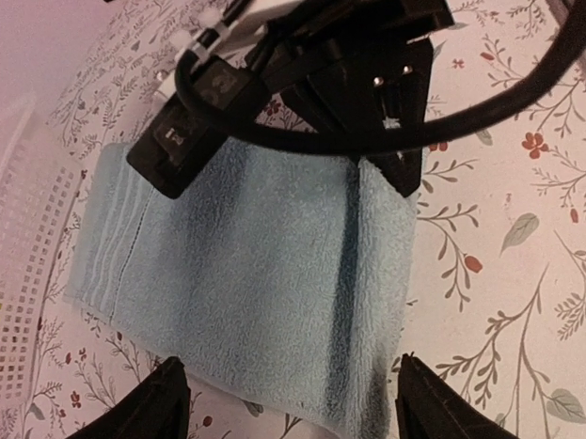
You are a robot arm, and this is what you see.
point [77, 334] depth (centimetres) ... 22.9
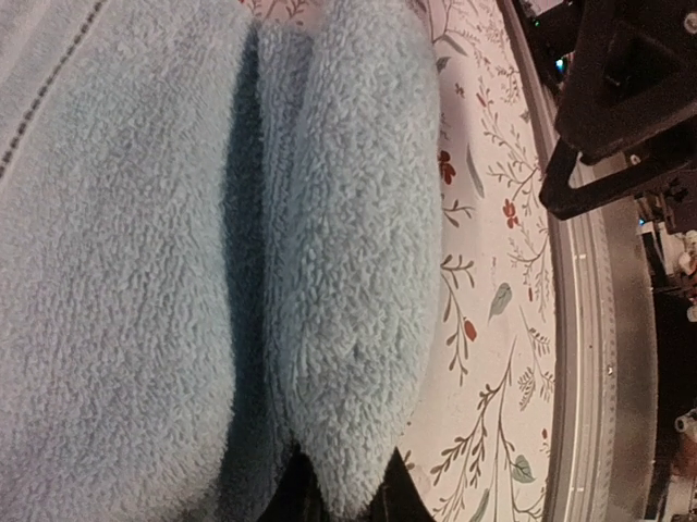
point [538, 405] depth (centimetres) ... 18.6
